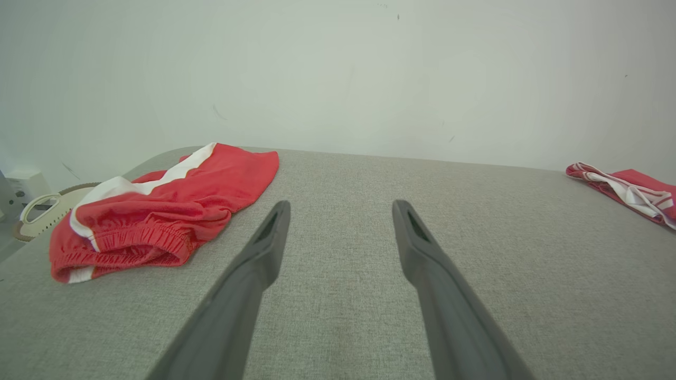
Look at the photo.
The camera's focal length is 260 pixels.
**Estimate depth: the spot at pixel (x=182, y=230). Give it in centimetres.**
21.0 cm

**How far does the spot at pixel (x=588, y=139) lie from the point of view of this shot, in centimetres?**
60.7 cm

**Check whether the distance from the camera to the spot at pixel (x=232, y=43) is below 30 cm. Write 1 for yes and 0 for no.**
0

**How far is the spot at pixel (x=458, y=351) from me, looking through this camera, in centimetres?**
5.4 cm

